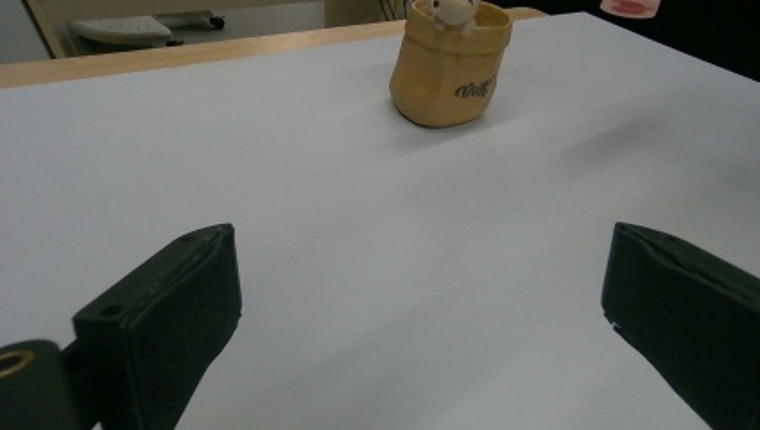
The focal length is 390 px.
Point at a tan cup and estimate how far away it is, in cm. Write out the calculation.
Position in the image: (452, 72)
Opposite edges: (400, 50), (497, 75)
Apparent size = sqrt((497 - 400)**2 + (75 - 50)**2) = 100 px
Actual size ~ 7.6 cm
Distance from the camera = focal length * actual size / apparent size = 390 * 7.6 / 100 = 29.6 cm
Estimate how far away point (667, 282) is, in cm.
7.3
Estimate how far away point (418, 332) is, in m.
0.179
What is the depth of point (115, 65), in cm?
36.9
